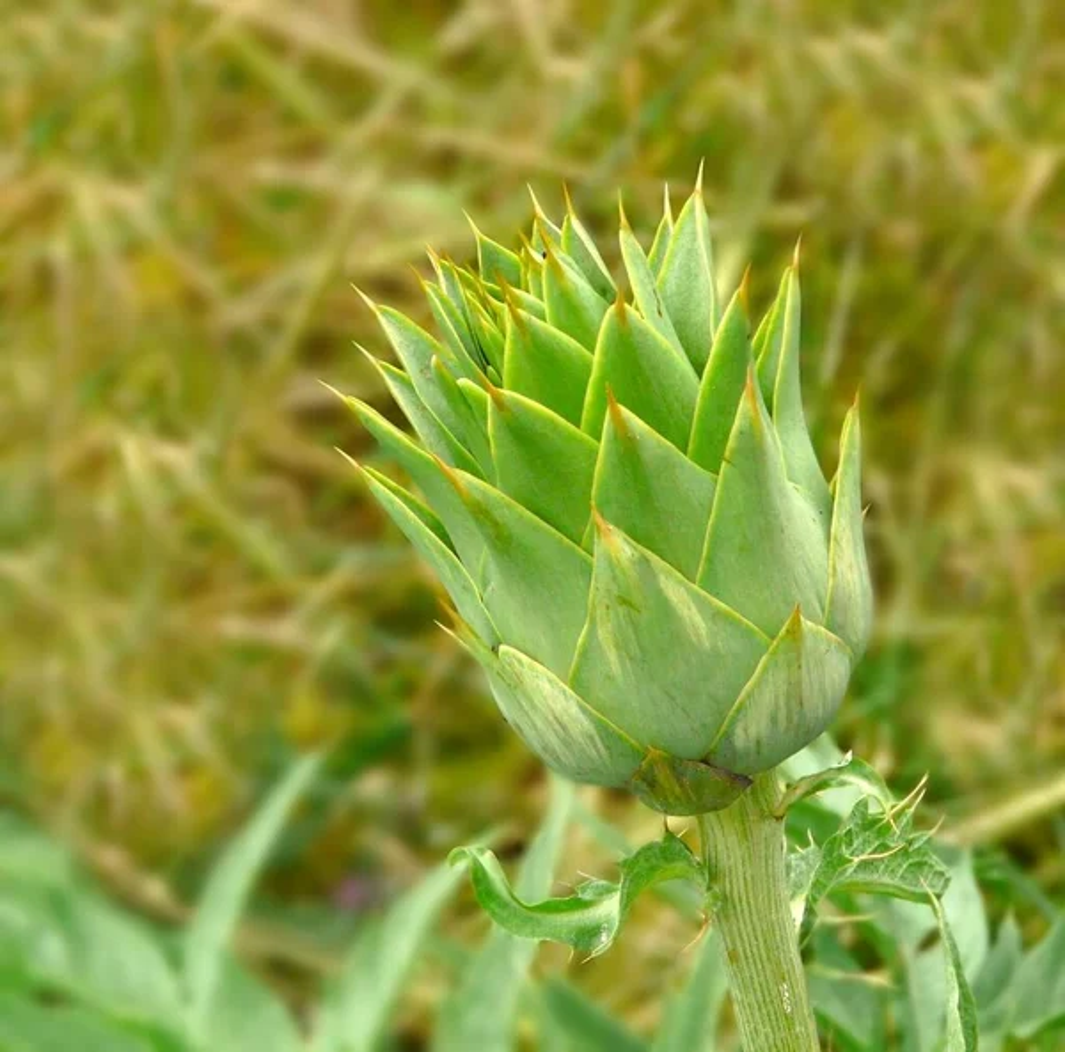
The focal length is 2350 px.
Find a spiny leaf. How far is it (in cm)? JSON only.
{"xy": [588, 902], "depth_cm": 33.2}
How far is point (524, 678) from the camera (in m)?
0.322
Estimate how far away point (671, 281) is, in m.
0.336
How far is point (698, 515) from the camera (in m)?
0.317
